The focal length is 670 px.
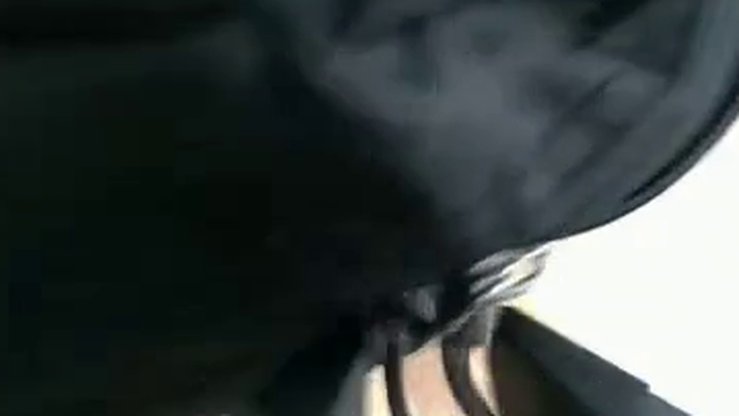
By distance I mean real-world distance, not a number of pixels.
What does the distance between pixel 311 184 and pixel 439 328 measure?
3.7cm

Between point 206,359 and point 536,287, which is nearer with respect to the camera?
point 206,359

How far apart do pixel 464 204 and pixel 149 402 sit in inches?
2.09

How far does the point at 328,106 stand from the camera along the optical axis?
6.1cm

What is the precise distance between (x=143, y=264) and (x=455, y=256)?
0.034 meters

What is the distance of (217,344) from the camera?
0.264ft

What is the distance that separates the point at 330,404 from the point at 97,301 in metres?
0.028

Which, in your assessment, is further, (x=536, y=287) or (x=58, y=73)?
(x=536, y=287)

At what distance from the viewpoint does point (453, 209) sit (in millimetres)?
71

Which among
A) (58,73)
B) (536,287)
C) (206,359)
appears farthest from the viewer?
(536,287)

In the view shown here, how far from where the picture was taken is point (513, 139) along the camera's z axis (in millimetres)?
74

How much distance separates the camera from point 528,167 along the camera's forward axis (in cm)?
7.6

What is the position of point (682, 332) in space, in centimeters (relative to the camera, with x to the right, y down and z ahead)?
(8.7, 3.5, 18.3)

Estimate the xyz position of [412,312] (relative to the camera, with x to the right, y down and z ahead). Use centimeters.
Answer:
(0.6, 1.4, 9.2)

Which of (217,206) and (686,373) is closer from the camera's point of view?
(217,206)

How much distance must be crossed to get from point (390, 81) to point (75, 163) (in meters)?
0.031

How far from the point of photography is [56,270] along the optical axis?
70 millimetres

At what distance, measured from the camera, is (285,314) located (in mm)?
79

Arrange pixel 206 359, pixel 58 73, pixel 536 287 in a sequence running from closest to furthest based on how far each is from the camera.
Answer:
pixel 58 73
pixel 206 359
pixel 536 287

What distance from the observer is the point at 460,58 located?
7.0 centimetres

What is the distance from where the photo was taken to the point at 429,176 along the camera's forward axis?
0.068 meters

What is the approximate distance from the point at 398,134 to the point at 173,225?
0.080 ft

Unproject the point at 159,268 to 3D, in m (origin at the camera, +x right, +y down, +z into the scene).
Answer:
(-0.022, 0.006, 0.071)
